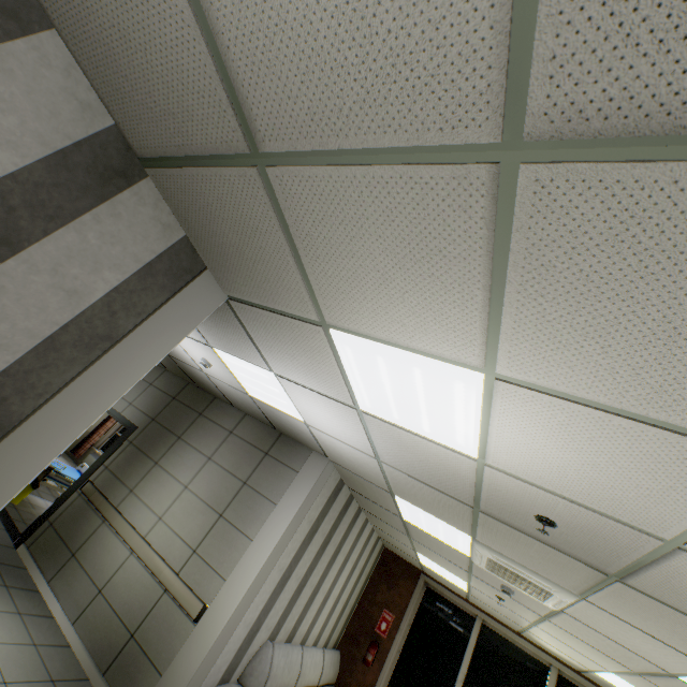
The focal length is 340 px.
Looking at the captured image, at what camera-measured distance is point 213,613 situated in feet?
12.7

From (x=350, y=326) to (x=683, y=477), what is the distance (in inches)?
64.3

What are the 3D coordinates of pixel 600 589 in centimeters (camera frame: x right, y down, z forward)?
(213, 204, 285)

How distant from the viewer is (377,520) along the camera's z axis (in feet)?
20.5

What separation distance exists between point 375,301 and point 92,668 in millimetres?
5250

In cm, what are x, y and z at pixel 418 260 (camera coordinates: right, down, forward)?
(30, -33, 137)

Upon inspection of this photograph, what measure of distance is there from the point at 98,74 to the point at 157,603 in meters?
5.14

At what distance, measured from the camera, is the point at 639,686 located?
4559mm

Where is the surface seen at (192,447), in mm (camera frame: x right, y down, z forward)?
(-2423, 1664, 5520)

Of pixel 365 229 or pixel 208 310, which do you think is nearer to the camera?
pixel 365 229

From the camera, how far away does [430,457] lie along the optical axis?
277 centimetres

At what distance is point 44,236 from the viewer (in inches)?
67.7

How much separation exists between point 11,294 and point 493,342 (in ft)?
7.52

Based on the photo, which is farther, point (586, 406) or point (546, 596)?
point (546, 596)

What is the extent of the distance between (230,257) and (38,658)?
468 cm

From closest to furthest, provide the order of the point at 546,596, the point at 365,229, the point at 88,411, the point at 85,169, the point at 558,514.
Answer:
the point at 365,229 < the point at 85,169 < the point at 88,411 < the point at 558,514 < the point at 546,596

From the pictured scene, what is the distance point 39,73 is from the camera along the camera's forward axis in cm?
156

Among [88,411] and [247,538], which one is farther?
[247,538]

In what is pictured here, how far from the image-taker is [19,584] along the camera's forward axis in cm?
438

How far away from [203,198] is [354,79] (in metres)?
1.17

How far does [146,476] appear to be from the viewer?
5.36m

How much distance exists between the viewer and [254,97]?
1.24 meters

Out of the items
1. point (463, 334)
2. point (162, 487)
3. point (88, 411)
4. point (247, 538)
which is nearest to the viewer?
point (463, 334)
